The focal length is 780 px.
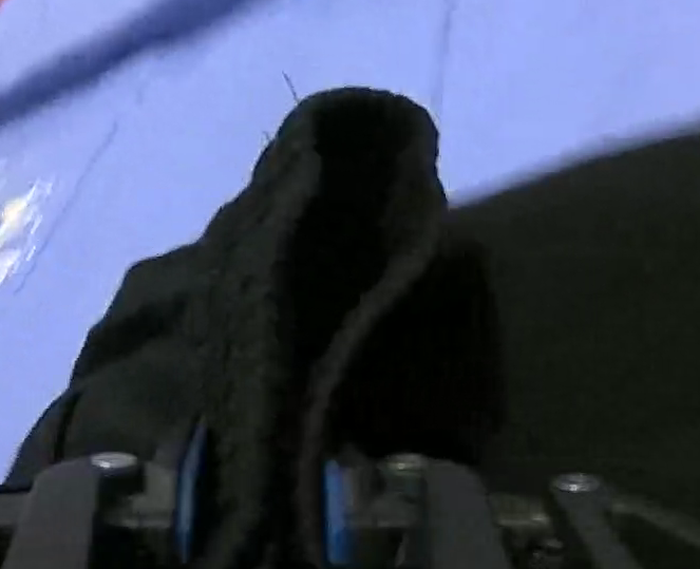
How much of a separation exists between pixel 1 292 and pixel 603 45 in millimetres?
438

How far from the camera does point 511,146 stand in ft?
1.255

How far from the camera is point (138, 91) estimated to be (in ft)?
2.222

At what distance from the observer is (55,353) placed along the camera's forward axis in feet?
1.536

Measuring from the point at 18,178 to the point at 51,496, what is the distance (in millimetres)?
676

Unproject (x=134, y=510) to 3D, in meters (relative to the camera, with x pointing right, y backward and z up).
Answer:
(-0.026, -0.095, -0.028)

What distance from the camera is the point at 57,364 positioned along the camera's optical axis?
1.504 feet

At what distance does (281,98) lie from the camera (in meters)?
0.533

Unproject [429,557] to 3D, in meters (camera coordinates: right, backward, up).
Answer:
(0.008, -0.079, -0.027)

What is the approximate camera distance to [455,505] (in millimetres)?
91

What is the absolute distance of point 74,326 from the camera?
1.564 ft

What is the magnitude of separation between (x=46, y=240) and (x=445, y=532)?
546 millimetres

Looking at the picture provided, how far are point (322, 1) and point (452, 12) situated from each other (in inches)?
5.73

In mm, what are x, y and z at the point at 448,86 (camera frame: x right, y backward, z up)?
(56, -445, 110)

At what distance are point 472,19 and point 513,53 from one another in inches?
2.35

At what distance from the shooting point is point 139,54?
73.2 cm

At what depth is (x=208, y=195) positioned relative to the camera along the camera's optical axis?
497mm
